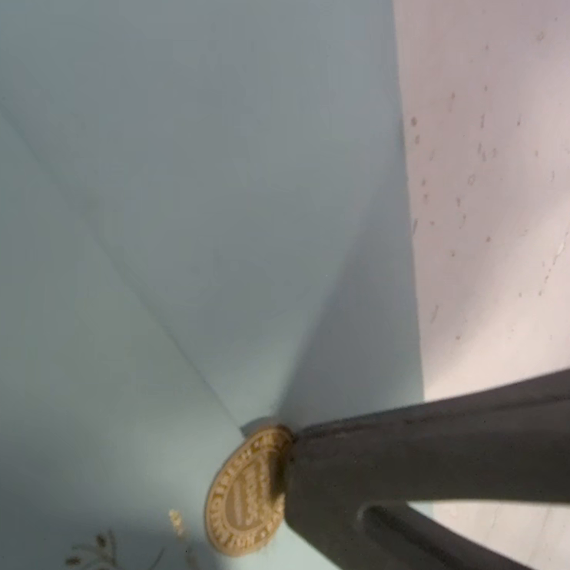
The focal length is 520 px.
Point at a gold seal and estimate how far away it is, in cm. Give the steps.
Pixel: (243, 499)
Endpoints: (239, 555), (253, 434)
Size in pixels = √((253 - 239)² + (555 - 434)²) = 122 px
True size ≈ 2.3 cm
Depth = focal length · true size / size in pixels = 520 · 2.3 / 122 = 9.8 cm
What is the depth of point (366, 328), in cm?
11.3
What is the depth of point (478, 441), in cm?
7.7
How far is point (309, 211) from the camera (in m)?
0.095
